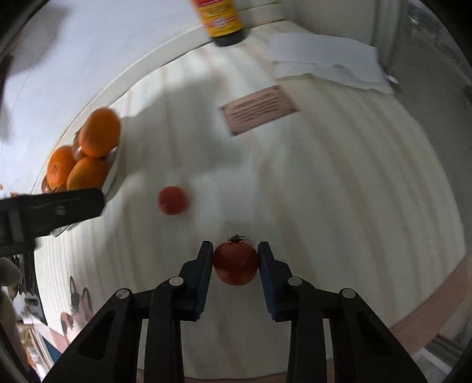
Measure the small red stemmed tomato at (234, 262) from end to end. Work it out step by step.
True span: about 3.0 cm
Edge pixels: (216, 274), (256, 250)
Span in the image = sqrt((256 - 216)^2 + (274 - 250)^2) = 47 px
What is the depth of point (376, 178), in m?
0.117
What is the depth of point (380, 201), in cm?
11.2
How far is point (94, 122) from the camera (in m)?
0.138
